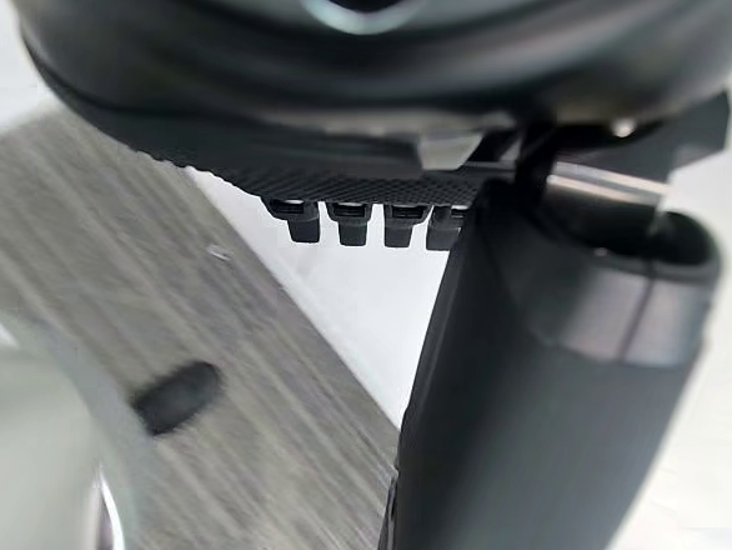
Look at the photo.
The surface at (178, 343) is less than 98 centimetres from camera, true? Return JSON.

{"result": true}

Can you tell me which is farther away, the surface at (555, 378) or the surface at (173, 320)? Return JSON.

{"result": "surface at (173, 320)"}

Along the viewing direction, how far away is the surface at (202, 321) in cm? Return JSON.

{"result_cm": 57.2}

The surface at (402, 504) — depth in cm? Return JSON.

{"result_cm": 6.7}

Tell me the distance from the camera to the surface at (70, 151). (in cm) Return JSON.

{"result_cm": 56.3}

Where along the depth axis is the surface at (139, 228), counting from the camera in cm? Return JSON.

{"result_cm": 57.1}

